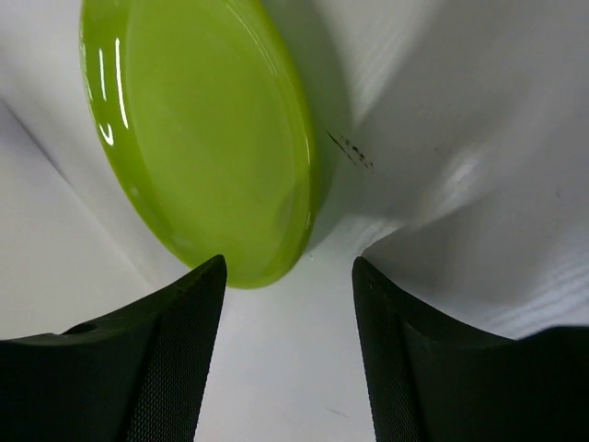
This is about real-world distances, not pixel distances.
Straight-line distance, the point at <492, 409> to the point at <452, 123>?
8.1 centimetres
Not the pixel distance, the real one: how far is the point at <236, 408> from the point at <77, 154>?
24.6 centimetres
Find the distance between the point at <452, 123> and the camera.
10.4 centimetres
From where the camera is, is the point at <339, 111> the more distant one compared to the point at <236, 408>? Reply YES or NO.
NO
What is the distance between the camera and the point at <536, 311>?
11.2 centimetres
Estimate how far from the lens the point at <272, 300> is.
20.0 centimetres
